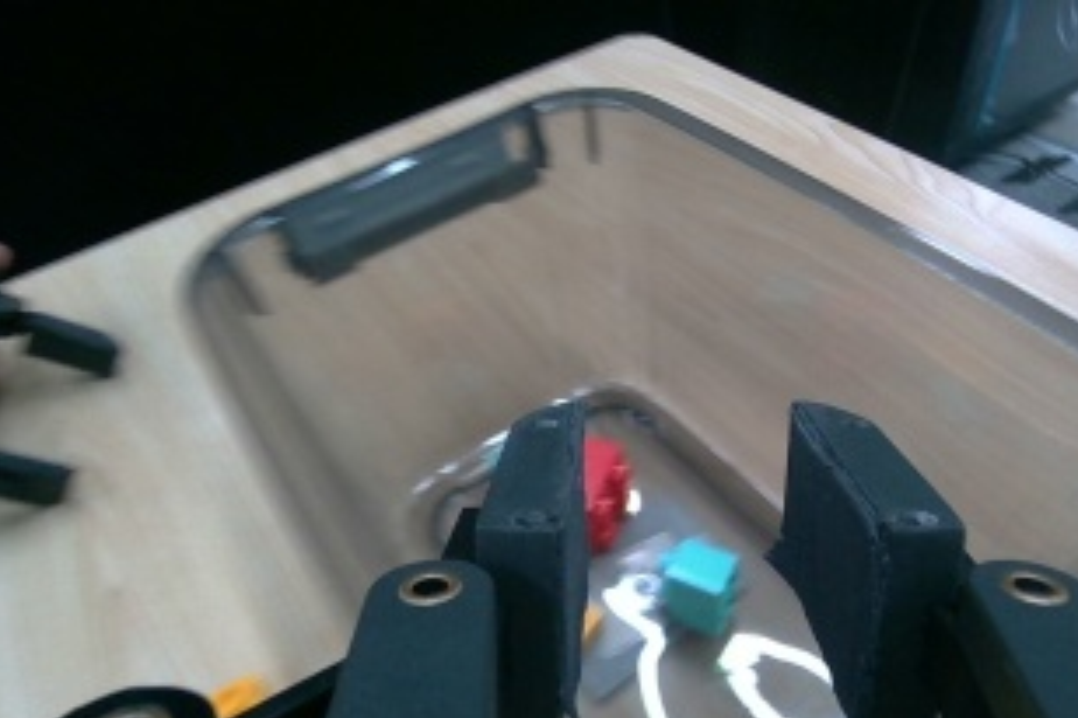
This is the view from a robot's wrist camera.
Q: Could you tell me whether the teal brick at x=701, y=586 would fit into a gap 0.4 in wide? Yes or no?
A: no
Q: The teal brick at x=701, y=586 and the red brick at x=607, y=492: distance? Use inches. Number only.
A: 2
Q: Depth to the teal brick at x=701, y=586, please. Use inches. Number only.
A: 9
